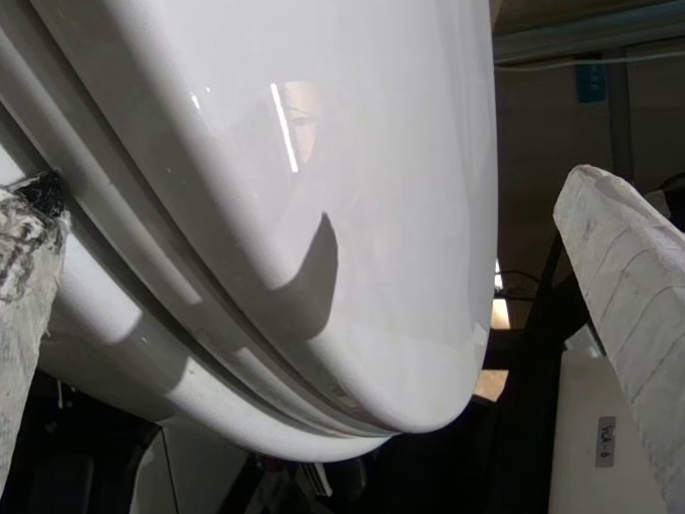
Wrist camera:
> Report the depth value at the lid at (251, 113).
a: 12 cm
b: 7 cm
a
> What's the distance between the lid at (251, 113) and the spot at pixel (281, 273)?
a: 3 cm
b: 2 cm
a
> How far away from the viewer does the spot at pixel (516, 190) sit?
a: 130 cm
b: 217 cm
a
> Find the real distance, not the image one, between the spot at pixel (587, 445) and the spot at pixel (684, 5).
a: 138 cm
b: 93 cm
b
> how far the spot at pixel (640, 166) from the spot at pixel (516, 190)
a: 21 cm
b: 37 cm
a
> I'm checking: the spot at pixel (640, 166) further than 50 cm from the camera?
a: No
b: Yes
b
